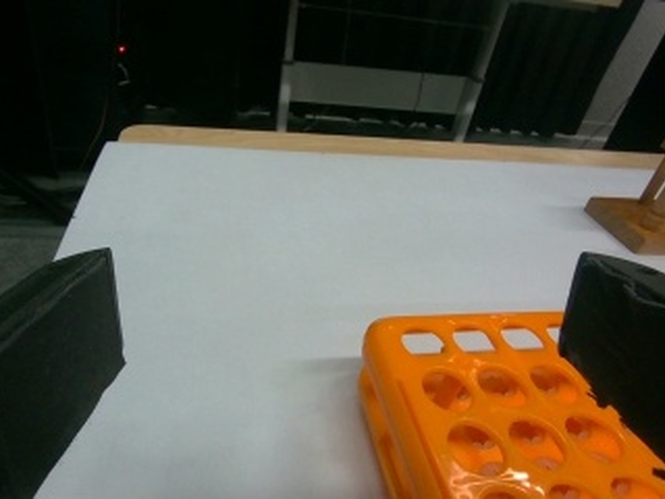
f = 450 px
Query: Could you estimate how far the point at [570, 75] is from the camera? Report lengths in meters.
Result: 2.5 m
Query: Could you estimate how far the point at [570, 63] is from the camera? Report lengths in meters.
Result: 2.4 m
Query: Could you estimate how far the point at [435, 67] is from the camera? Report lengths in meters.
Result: 2.1 m
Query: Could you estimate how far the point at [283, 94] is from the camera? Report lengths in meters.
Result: 1.7 m
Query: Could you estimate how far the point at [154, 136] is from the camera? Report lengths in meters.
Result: 0.5 m
